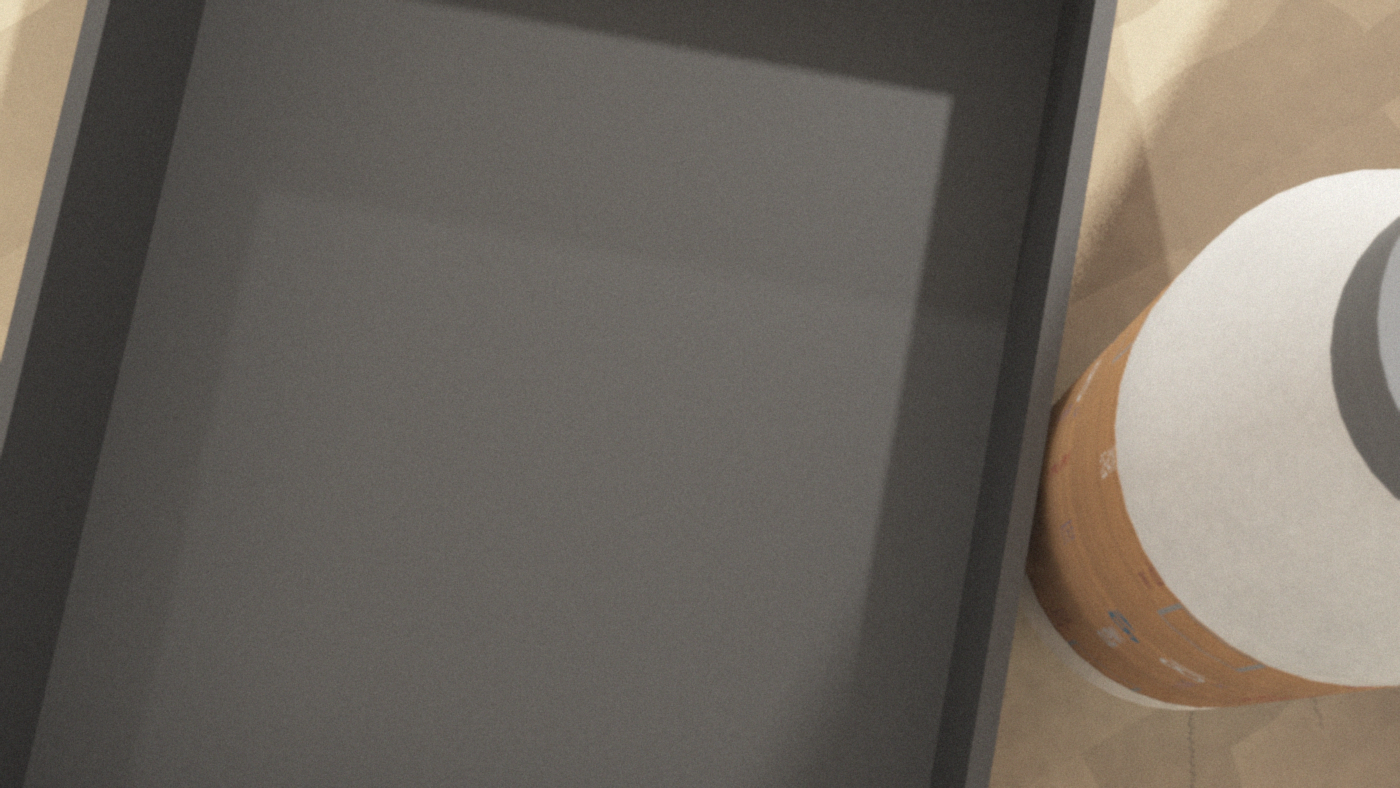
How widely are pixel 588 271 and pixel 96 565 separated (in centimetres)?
7.7

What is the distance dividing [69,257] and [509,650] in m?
0.077

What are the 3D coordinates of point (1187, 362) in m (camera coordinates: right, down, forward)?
(0.044, -0.003, 0.207)

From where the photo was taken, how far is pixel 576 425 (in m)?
0.310

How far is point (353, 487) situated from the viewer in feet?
1.013

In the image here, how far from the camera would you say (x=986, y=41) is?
1.046ft

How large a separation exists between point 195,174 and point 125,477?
0.141ft

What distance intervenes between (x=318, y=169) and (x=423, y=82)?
19 millimetres

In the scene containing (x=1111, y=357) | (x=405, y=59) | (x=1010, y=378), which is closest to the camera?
(x=1111, y=357)

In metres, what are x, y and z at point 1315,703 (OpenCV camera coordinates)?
(0.083, 0.042, 0.307)

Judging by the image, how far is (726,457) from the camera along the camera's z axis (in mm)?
309

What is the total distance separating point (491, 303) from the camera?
31.3 centimetres

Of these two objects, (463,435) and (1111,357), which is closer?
(1111,357)

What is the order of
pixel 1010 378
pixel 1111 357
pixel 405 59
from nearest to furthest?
1. pixel 1111 357
2. pixel 1010 378
3. pixel 405 59

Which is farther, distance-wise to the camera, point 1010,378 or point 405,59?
point 405,59

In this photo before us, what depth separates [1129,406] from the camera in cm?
22.0

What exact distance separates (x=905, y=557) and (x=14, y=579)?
0.115 metres

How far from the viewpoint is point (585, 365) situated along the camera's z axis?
0.311 m

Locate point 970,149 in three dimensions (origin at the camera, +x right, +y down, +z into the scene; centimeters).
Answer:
(3.7, -3.4, 31.6)

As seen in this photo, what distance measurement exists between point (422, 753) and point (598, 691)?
0.025 m

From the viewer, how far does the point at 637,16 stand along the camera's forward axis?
31.9 cm

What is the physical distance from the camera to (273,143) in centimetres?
31.6
